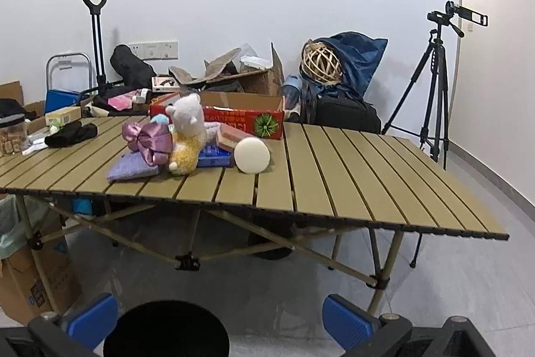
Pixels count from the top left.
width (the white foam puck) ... 2.5 inches
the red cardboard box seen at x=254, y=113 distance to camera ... 27.6 inches
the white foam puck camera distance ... 21.0 inches
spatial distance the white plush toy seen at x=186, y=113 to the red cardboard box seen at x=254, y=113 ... 11.0 inches
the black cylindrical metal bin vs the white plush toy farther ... the black cylindrical metal bin
